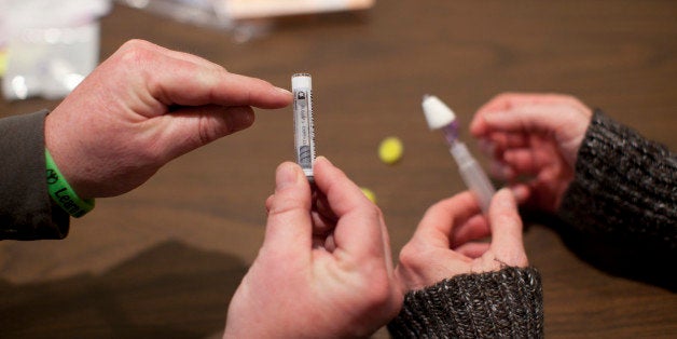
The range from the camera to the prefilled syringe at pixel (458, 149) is 0.618 meters.
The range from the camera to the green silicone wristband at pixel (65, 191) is 0.523 meters.
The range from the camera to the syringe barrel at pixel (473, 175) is 0.618 meters.
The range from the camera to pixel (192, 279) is 0.605 meters.
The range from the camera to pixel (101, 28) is 0.734 meters.
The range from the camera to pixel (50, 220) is 0.528 meters.
